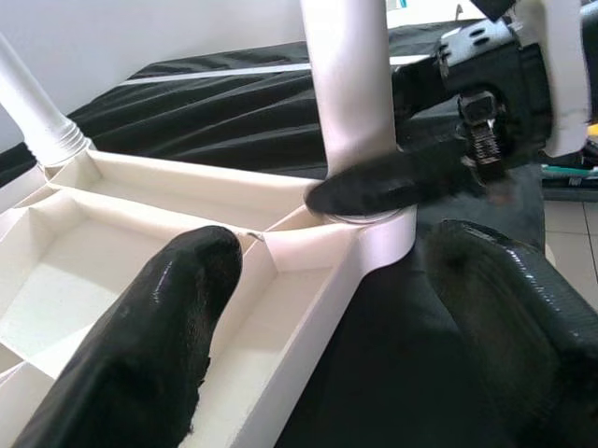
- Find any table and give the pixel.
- (309, 316)
